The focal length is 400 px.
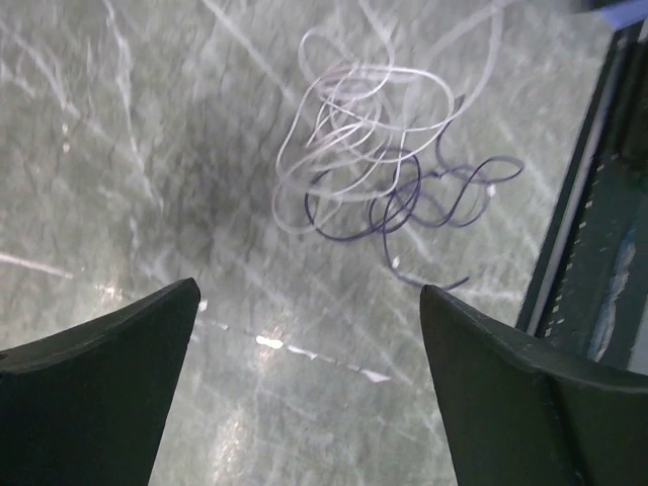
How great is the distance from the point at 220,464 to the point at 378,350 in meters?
0.134

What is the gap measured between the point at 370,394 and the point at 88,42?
0.972 ft

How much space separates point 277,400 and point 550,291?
0.263 metres

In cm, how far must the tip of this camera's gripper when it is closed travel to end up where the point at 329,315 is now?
14.0

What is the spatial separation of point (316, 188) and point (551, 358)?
21.3cm

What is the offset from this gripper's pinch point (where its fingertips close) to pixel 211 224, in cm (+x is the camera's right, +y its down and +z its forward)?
(-6.6, -3.1, 10.5)

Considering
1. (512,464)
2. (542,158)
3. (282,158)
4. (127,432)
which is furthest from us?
(542,158)

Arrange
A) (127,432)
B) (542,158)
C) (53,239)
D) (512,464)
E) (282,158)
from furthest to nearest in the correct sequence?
(542,158) > (282,158) > (53,239) > (127,432) > (512,464)

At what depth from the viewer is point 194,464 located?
25.7 centimetres

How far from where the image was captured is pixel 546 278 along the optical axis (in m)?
0.357

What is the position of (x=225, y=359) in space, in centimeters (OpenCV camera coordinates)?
(-6.4, 7.6, 26.1)

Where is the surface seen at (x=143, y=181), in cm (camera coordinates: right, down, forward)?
(-10.9, -3.9, 24.0)

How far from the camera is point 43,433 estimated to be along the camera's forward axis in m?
0.070

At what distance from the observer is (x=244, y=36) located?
0.841 feet

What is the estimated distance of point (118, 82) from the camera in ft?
0.763

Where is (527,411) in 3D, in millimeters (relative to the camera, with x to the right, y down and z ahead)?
(38, 31, 73)

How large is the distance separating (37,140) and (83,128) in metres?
0.024

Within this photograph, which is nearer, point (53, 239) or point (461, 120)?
point (53, 239)

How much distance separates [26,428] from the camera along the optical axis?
0.216 ft

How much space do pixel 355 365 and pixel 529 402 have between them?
9.08 inches

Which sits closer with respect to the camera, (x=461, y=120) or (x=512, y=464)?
(x=512, y=464)

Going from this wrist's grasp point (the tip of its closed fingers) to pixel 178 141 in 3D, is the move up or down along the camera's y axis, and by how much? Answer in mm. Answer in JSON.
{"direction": "up", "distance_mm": 83}

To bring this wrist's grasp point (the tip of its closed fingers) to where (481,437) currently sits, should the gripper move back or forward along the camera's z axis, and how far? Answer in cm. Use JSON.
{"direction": "back", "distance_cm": 5.6}

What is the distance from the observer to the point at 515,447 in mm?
77

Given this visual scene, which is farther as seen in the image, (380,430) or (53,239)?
(380,430)

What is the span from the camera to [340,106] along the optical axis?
281mm

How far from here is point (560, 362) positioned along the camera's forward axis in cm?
7.8
